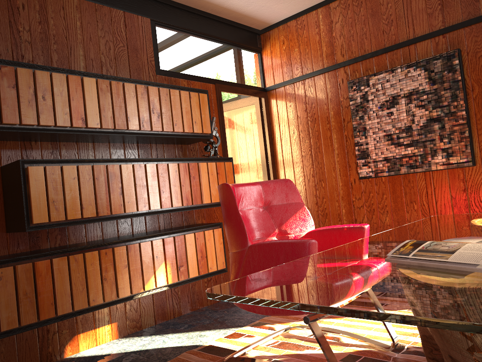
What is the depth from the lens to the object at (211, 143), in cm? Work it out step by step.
Edge pixels: (212, 117), (212, 156)
Real span across the view ≈ 32.3 cm
Span in the image = 156 - 117 = 39 px
Focal length ≈ 420 px
Distance from the camera = focal length · real span / span in the image = 420 · 32.3 / 39 = 347.8 cm
